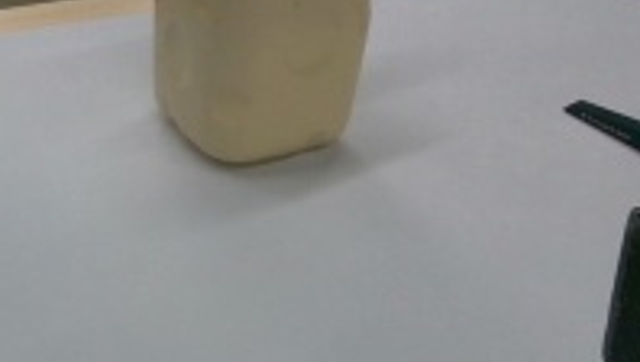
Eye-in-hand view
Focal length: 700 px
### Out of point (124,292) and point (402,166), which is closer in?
point (124,292)

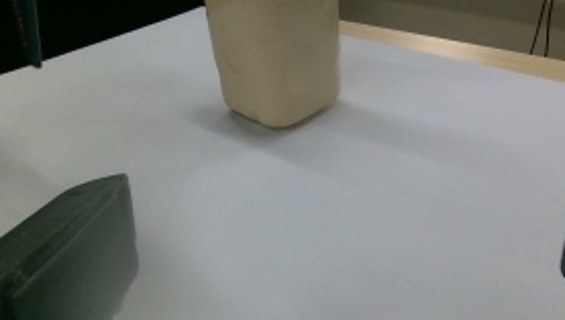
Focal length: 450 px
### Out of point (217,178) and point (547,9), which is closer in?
point (217,178)

